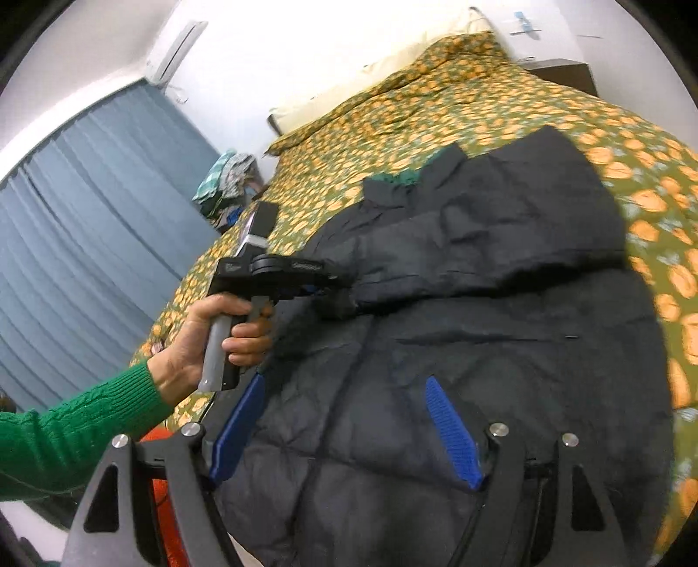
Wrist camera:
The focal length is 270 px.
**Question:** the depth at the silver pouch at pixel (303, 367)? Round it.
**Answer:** I don't see any silver pouch in this image.

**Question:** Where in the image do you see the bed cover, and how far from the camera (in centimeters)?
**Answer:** (479, 100), 66 cm

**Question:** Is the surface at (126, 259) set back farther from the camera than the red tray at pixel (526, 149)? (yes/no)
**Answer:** I don't see the red tray anywhere in the frame.

